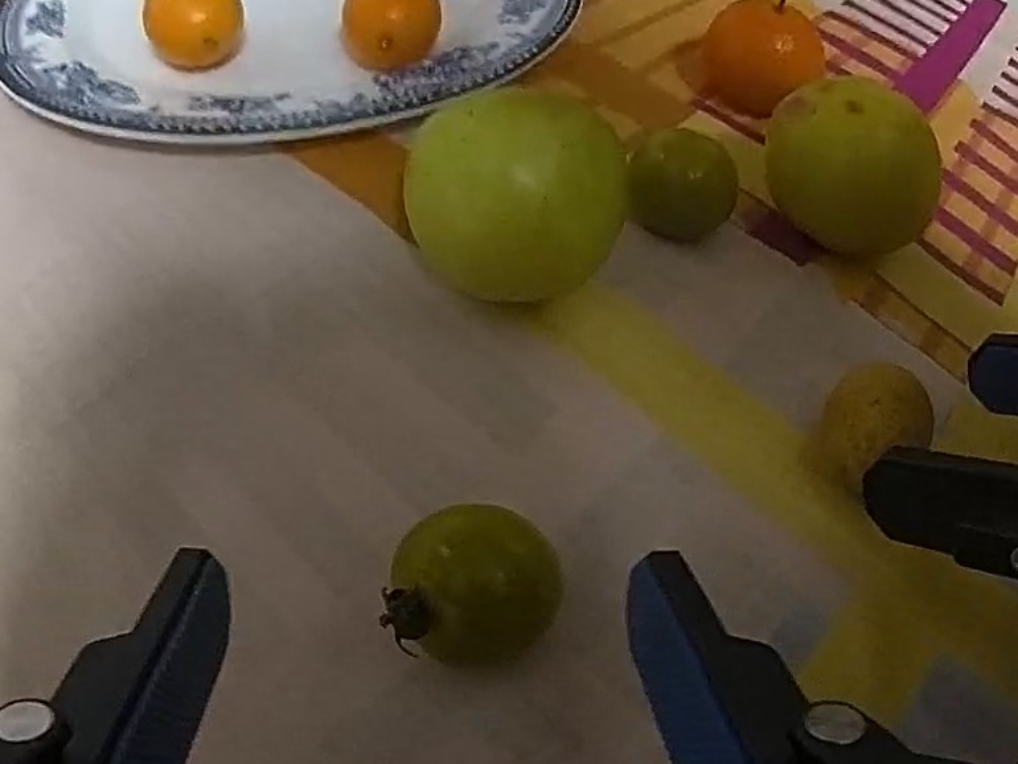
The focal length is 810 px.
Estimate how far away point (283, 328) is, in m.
0.183
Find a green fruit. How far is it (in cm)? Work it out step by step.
Position in the image: (513, 179)
Edge pixels: (403, 195), (626, 195)
Span in the image = 626 - 403 = 223 px
Actual span ≈ 4.8 cm
Depth = focal length · actual span / span in the image = 810 · 4.8 / 223 = 17.4 cm
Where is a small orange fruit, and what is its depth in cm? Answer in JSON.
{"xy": [388, 12], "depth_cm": 22.9}
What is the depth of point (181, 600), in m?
0.095
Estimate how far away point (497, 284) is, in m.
0.171
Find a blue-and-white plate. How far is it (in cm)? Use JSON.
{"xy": [73, 54], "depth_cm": 24.3}
